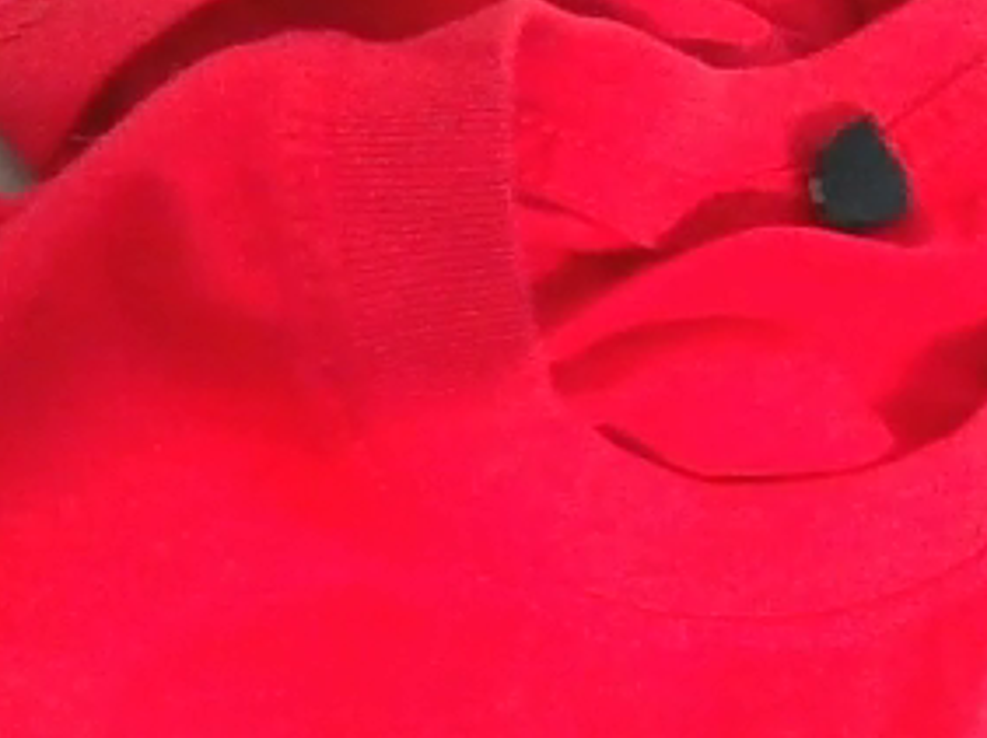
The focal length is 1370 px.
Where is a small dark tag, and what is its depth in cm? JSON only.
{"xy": [855, 176], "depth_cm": 20.1}
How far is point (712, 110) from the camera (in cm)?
18.7
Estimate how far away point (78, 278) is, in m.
0.146
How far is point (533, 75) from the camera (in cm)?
16.6
